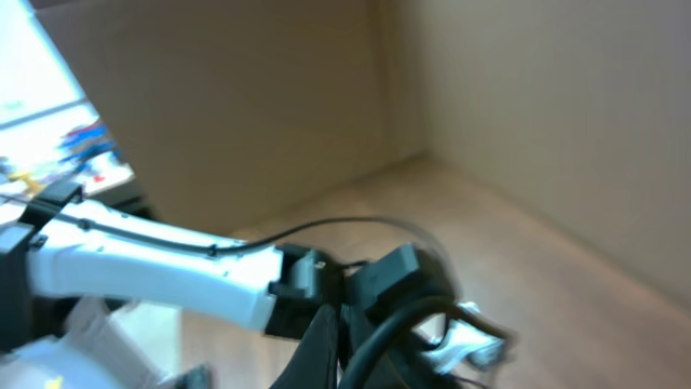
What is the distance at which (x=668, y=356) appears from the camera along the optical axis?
489 millimetres

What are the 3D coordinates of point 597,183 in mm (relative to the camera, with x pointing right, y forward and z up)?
(441, 599, 18)

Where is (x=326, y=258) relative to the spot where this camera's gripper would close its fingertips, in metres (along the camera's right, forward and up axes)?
(-0.014, 0.238, -0.027)

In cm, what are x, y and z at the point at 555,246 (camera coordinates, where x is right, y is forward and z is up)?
(42.0, 68.3, -10.4)

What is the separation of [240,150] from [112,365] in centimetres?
60.3

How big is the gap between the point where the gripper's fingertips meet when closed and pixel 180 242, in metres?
0.224

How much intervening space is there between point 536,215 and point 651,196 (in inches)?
9.58

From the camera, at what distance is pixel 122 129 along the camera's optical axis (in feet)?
2.579

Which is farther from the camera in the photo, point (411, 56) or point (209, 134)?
point (411, 56)

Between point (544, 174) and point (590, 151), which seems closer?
point (590, 151)

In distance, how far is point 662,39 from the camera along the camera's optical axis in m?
0.438

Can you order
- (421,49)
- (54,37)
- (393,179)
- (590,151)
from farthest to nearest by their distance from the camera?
(393,179), (421,49), (54,37), (590,151)

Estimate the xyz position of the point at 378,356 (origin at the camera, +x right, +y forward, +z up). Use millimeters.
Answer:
(7, 65, -30)

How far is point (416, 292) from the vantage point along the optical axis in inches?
11.86

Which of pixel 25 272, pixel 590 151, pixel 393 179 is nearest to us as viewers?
pixel 25 272

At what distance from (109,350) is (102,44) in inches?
25.05

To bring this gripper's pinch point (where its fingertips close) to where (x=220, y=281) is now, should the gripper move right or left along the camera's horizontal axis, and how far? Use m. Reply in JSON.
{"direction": "left", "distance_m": 0.095}

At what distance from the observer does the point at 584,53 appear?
53.3cm

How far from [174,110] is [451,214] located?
0.689 metres

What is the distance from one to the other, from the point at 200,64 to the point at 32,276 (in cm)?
64.3

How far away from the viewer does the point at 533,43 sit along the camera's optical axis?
605mm

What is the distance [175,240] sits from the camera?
279 mm

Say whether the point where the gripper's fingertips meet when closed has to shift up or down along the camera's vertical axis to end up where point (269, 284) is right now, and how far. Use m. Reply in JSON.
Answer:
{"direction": "down", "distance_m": 0.038}

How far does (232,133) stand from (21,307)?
65.7cm

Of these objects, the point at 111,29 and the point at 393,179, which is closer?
the point at 111,29

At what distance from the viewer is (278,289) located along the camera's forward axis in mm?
282

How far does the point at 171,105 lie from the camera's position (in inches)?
31.32
